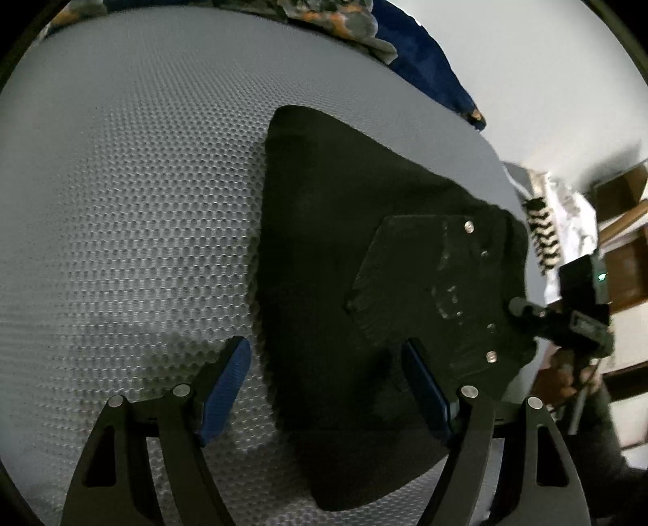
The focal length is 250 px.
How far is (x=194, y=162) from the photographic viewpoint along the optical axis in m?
0.129

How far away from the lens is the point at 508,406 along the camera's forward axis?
0.196 feet

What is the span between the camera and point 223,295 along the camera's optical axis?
119mm

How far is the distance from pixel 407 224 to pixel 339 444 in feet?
0.443

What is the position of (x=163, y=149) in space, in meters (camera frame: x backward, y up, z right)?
(-0.119, 0.078, -0.103)

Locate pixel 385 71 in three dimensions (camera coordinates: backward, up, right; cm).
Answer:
(-33.2, 36.4, 11.0)

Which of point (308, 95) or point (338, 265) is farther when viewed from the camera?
point (308, 95)

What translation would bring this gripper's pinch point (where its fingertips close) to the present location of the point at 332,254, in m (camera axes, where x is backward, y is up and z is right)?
(-0.002, 0.044, 0.004)

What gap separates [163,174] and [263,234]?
74mm

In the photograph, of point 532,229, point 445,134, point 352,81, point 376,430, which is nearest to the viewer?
point 376,430

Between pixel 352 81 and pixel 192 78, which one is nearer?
pixel 192 78

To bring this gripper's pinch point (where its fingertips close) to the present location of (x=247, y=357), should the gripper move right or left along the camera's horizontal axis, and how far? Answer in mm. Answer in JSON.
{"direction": "left", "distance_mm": 35}

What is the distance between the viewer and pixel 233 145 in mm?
145

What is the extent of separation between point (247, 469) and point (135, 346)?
0.083 metres

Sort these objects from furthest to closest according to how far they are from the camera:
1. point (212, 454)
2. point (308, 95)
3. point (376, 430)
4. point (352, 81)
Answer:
point (352, 81) → point (308, 95) → point (376, 430) → point (212, 454)

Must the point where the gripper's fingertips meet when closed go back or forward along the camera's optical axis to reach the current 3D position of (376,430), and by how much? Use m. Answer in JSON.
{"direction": "back", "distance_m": 0.020}

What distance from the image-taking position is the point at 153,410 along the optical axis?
0.062 meters

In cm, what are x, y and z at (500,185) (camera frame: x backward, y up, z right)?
(-45.5, 20.5, 41.2)

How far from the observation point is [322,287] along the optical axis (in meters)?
0.126

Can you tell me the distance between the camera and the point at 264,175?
0.492 ft

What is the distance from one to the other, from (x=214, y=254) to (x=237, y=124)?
0.103 metres

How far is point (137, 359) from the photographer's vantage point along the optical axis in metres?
0.088

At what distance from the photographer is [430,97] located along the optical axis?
0.403 meters

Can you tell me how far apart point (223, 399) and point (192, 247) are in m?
0.079

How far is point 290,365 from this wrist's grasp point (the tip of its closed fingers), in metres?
0.025

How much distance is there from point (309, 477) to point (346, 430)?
0.039 meters

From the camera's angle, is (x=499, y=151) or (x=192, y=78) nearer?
(x=192, y=78)
